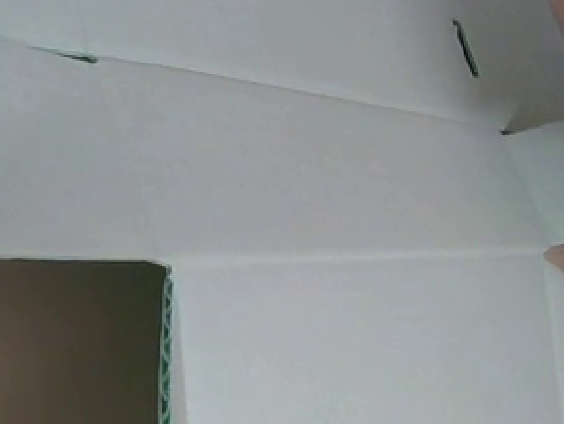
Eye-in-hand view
How far off is pixel column 55, row 383 from whoever took this picture? Answer: 142 millimetres
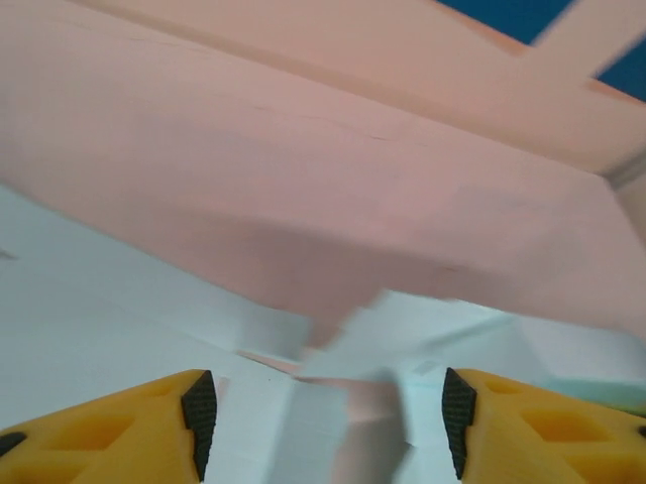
How far off is pixel column 424, row 146 from whoever took this picture? Answer: 495 millimetres
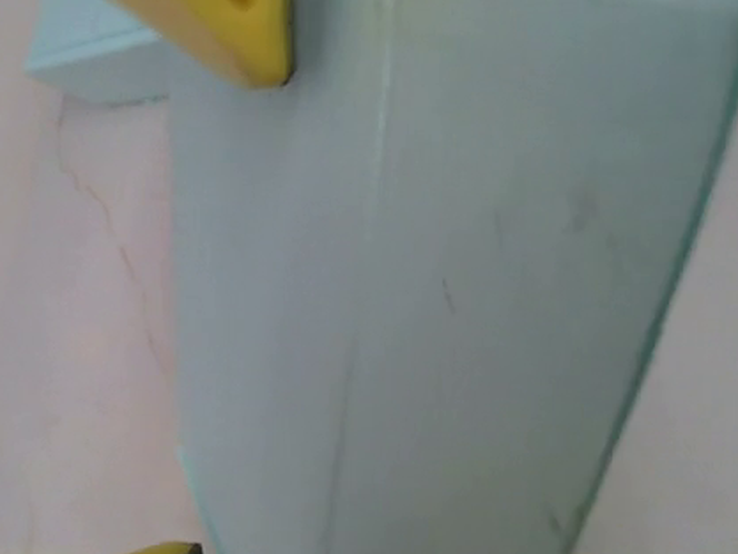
How far off is pixel column 415, row 9 from whoever took this picture? Answer: 63 millimetres
